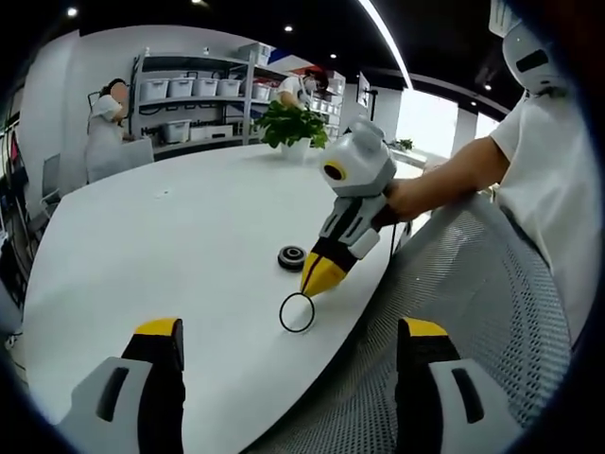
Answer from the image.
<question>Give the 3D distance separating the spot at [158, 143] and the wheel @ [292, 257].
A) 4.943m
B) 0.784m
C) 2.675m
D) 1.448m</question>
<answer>C</answer>
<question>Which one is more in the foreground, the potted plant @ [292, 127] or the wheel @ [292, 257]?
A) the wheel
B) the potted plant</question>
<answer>A</answer>
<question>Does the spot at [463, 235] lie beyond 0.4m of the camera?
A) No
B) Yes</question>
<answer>A</answer>
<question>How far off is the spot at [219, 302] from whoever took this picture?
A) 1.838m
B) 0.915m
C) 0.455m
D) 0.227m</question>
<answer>D</answer>
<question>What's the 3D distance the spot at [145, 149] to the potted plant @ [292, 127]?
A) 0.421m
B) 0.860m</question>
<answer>B</answer>
